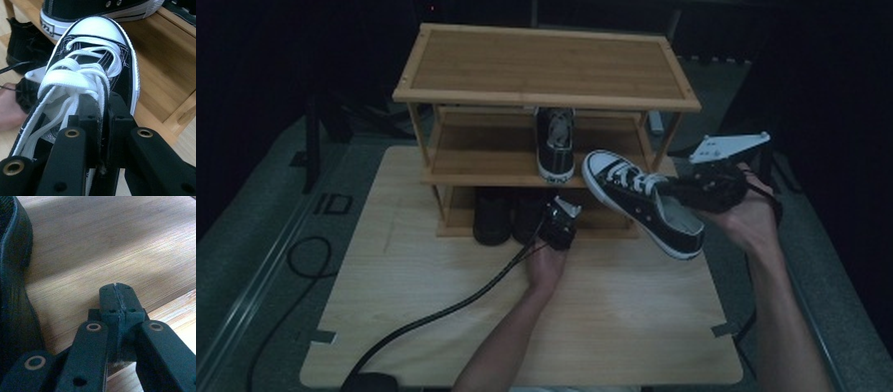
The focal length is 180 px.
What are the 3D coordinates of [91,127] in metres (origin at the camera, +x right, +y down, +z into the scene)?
(-0.003, 0.013, 0.079)

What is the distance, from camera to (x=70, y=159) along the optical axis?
0.058 metres

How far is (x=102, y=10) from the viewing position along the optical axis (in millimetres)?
244

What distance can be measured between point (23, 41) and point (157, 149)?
366 millimetres

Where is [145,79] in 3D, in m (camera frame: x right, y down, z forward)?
(0.063, -0.025, 0.244)

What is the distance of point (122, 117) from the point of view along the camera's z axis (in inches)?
3.21

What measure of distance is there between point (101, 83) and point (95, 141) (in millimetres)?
37

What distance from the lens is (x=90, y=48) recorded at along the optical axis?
0.142 metres

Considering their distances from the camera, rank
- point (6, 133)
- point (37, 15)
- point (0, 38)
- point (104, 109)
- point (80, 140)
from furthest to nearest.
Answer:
1. point (0, 38)
2. point (6, 133)
3. point (37, 15)
4. point (104, 109)
5. point (80, 140)

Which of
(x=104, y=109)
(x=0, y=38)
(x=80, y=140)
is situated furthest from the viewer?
(x=0, y=38)

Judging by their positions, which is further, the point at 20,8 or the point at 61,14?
the point at 20,8

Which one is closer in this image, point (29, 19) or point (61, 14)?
point (61, 14)

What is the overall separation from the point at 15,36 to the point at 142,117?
30.1 centimetres

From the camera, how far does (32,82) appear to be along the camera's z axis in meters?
0.288

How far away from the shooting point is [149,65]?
25.9 centimetres

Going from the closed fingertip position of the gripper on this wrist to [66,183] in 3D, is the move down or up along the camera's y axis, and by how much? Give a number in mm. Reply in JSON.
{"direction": "down", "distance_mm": 17}

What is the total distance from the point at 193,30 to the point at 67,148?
0.344 m

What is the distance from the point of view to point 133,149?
70 millimetres

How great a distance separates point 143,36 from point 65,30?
135 millimetres

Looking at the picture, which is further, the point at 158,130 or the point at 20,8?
the point at 20,8

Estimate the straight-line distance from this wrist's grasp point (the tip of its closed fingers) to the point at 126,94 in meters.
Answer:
0.041

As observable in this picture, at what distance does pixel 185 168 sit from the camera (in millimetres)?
57

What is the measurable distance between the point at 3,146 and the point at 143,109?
10.91 inches

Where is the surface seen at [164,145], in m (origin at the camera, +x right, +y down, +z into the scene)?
(0.024, 0.017, 0.067)

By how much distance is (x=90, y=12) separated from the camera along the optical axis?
0.231m

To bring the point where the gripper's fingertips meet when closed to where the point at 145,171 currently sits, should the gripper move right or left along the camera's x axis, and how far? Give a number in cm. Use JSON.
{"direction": "right", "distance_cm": 1.8}

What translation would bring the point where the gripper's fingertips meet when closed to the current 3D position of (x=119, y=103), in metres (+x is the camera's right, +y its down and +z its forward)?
(0.014, -0.004, -0.017)
